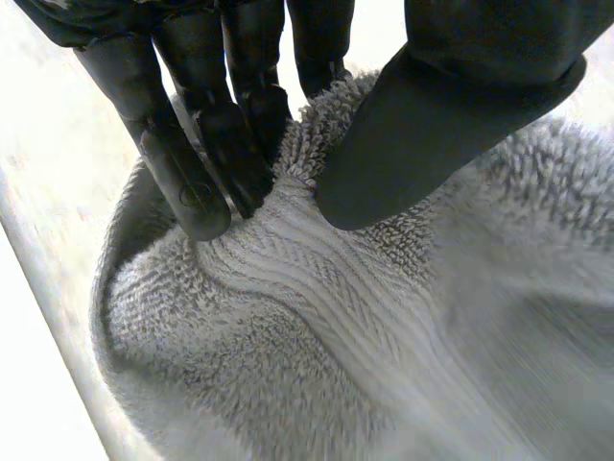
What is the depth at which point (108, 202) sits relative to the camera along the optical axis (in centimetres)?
58.3

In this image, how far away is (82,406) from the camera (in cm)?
54.1

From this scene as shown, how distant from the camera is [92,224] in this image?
1.895 feet

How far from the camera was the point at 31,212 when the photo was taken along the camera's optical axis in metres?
0.57

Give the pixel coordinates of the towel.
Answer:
(318, 318)

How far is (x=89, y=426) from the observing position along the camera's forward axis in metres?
0.54

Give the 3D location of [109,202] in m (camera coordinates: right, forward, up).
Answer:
(-0.309, 0.584, 0.049)

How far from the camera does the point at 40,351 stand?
1.699 ft

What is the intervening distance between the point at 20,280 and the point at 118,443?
0.28m

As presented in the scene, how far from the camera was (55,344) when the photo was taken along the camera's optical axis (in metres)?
0.55

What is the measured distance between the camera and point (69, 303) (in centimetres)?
56.5

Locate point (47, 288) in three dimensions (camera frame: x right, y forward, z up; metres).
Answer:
(-0.390, 0.559, -0.082)
